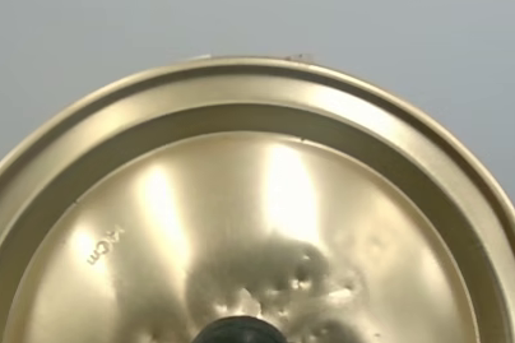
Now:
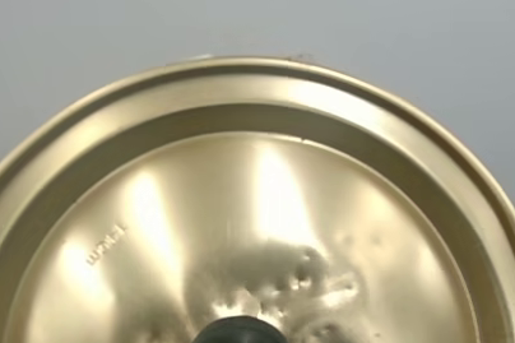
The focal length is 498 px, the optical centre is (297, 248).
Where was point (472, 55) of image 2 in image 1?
[486, 129]
